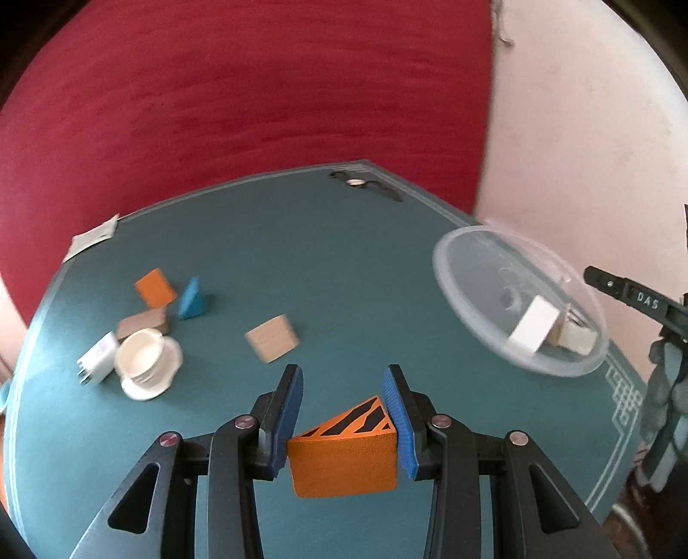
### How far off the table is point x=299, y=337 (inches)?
0.0 inches

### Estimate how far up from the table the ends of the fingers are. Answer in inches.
2.3 inches

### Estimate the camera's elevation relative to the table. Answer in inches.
6.8 inches

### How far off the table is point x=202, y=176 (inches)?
1.0 inches

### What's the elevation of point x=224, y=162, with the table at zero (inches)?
1.8 inches

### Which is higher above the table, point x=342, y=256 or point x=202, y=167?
point x=202, y=167

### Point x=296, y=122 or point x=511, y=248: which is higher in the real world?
point x=296, y=122

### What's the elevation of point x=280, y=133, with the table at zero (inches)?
3.6 inches

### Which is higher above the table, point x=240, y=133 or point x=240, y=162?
point x=240, y=133

